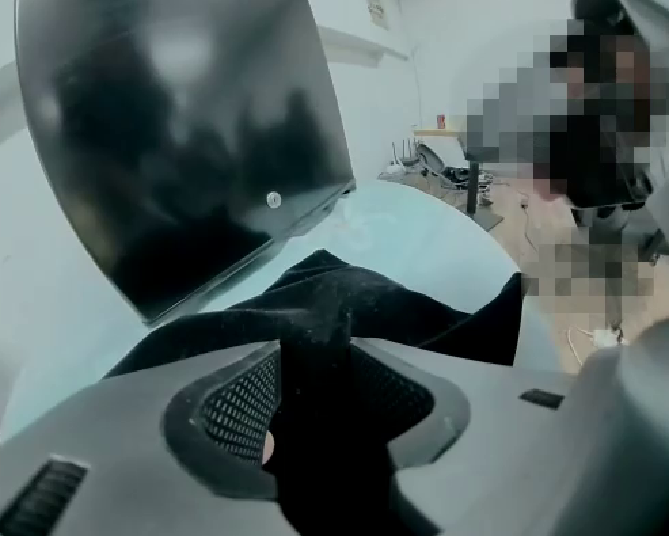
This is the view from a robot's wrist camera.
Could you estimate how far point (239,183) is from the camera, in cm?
About 19.8 centimetres.
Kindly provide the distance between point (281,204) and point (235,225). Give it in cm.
Roughly 6.9 centimetres.
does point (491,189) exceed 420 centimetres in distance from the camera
No.
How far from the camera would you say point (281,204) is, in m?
Close to 0.249 metres.
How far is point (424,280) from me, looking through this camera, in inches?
Close to 7.7 inches.
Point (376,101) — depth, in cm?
It's about 138.1 centimetres away.
